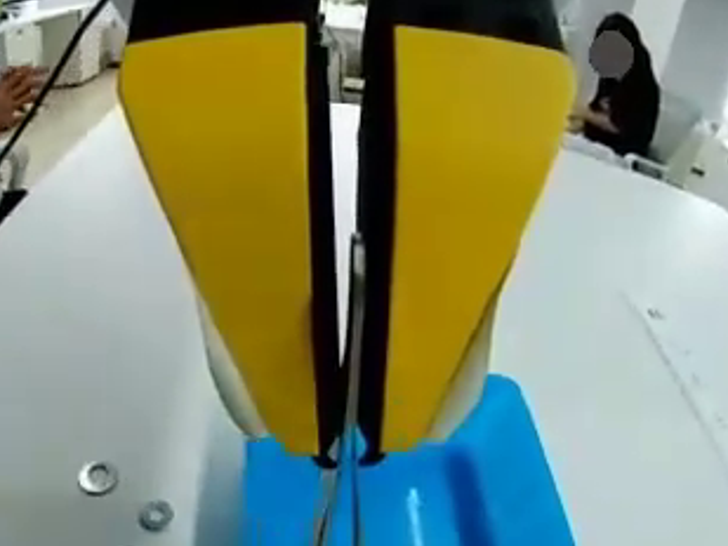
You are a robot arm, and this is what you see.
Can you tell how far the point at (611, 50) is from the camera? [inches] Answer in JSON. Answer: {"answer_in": 70.0}
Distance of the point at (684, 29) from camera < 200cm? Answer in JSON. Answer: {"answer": false}
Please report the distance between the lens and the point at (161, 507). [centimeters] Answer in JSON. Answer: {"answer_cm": 18.9}
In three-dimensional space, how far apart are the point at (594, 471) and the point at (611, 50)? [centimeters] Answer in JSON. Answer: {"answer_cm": 208.2}
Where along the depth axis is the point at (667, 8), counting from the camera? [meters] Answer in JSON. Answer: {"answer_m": 3.099}
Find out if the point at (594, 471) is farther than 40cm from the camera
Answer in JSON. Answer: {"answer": false}
